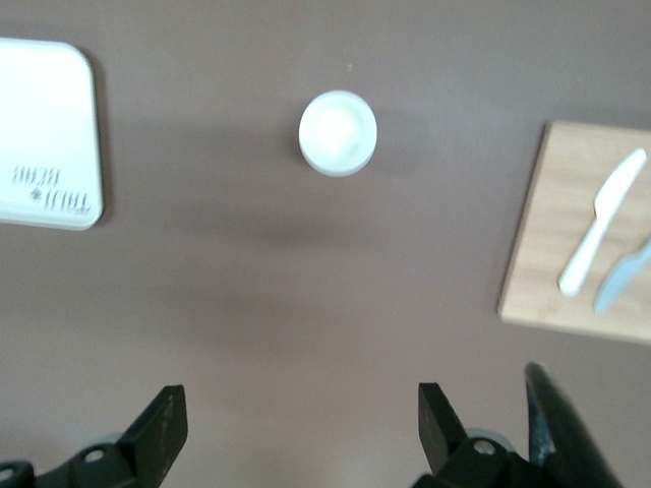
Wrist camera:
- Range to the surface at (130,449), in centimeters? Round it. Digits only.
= 11
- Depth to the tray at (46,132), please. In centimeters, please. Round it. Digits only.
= 49
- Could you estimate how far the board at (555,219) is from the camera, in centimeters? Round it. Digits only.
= 45
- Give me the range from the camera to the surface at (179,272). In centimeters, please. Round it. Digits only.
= 53
